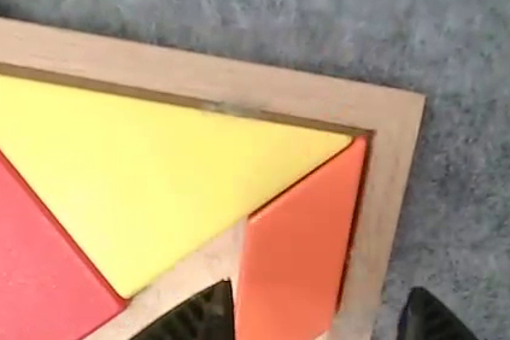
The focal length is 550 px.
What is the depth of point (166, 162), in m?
0.13
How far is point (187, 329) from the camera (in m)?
0.11
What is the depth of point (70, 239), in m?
0.14
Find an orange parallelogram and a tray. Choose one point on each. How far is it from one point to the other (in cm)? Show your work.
Orange parallelogram: pixel (295, 262), depth: about 13.7 cm
Tray: pixel (387, 226), depth: about 13.6 cm
Difference in the image plane: about 2.4 cm
Depth difference = 13.7 - 13.6 = 0.1 cm
Distance = sqrt(difference in the image plane^2 + depth difference^2) = sqrt(2.4^2 + 0.1^2) = 2.4 cm
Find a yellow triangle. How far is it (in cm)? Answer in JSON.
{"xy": [151, 173], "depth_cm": 13.2}
